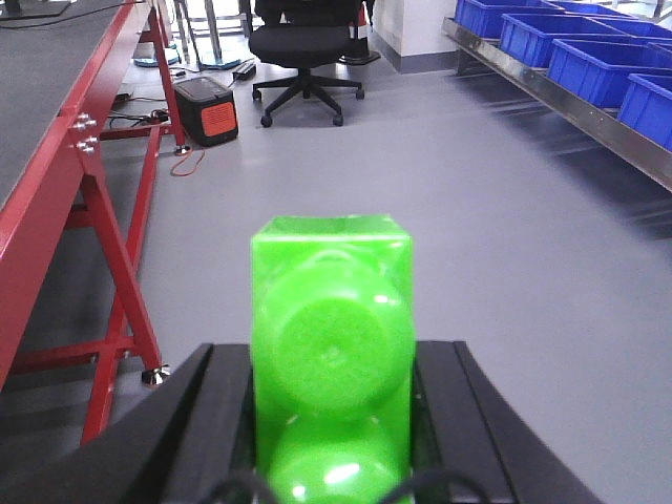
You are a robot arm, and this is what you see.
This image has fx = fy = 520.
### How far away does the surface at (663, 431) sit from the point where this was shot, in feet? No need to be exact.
4 ft

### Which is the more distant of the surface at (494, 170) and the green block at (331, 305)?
The surface at (494, 170)

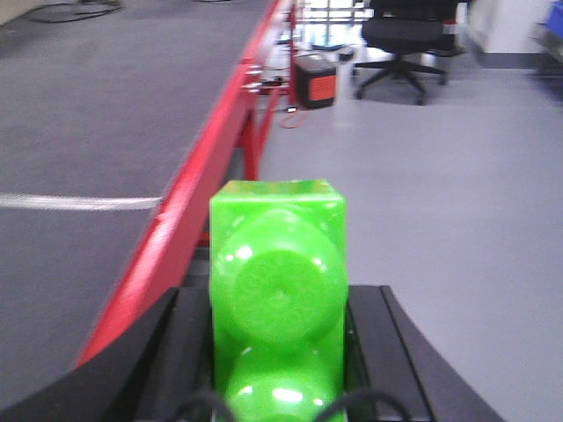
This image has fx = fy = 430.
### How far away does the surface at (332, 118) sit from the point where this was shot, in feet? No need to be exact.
8 ft

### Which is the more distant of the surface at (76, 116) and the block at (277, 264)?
The surface at (76, 116)

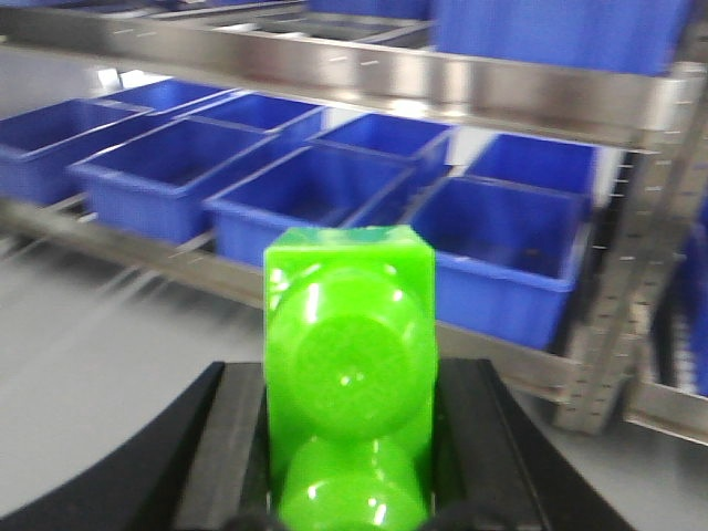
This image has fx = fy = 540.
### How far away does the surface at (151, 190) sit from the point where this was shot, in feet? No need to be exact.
5 ft

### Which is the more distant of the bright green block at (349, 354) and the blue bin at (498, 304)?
The blue bin

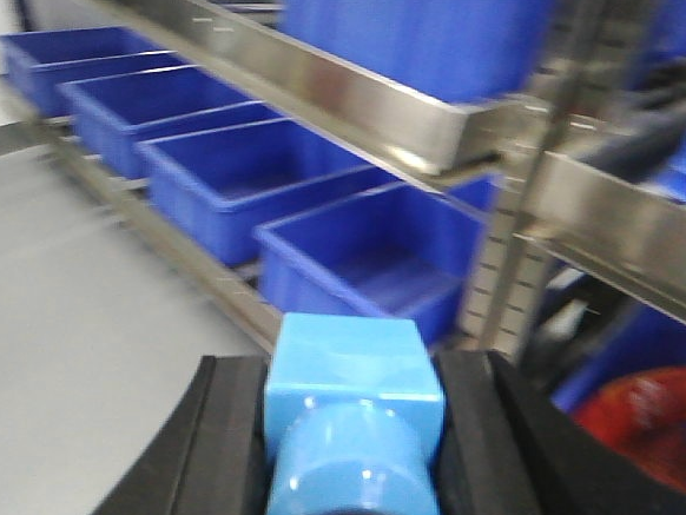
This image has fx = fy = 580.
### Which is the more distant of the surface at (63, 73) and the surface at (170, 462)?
The surface at (63, 73)

